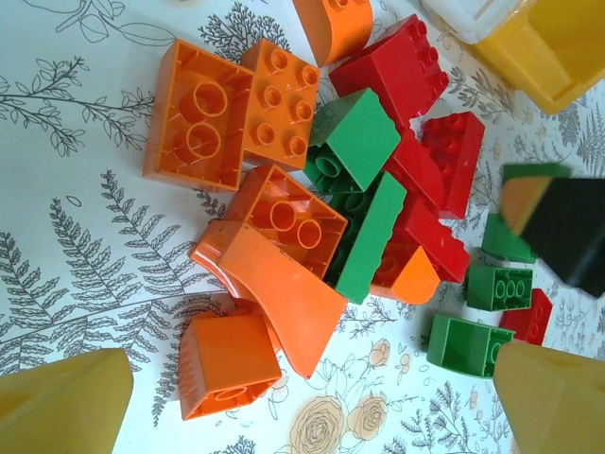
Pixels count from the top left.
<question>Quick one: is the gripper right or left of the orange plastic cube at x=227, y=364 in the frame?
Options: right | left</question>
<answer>right</answer>
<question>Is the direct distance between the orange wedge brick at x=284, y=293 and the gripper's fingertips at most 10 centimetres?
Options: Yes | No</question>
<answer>Yes</answer>
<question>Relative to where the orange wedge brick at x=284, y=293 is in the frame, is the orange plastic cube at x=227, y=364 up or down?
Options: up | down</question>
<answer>down</answer>
